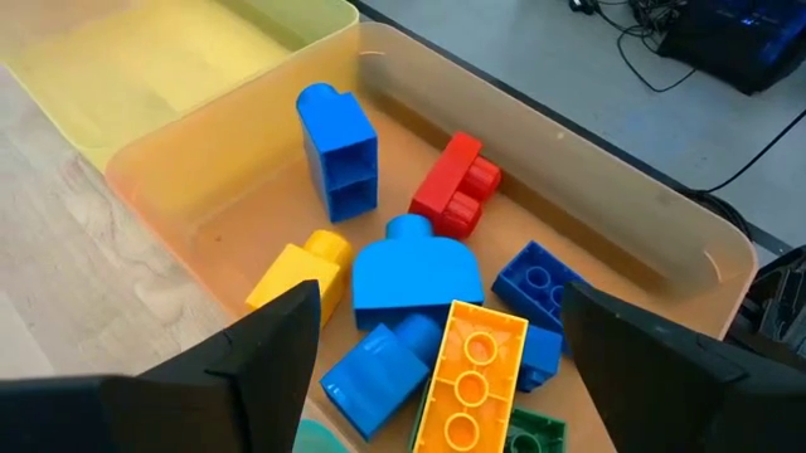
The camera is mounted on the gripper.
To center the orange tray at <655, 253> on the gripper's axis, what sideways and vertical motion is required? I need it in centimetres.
right by 12.7 cm, down by 3.6 cm

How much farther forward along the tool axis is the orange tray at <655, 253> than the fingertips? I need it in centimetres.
10.8 cm

